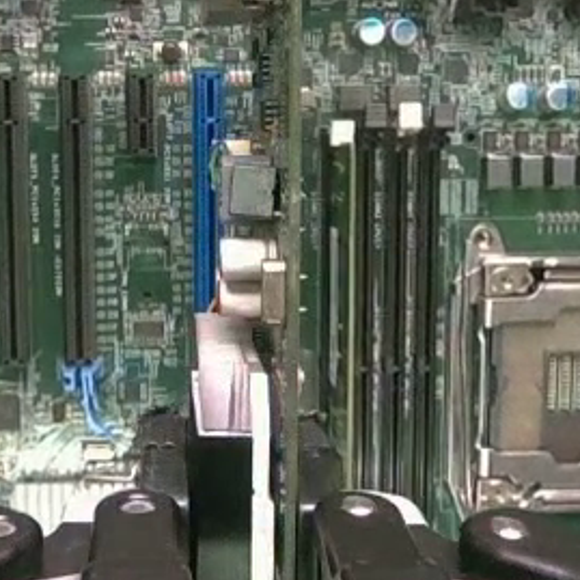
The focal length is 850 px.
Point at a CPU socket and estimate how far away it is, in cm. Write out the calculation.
Position in the image: (563, 384)
Endpoints: (565, 255), (565, 509)
Size in pixels = 509 − 255 = 254 px
Physical size ≈ 8.4 cm
Distance from the camera = focal length × physical size / size in pixels = 850 × 8.4 / 254 = 28.1 cm
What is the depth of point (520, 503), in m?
0.274
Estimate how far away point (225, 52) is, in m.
0.265
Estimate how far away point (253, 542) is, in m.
0.120
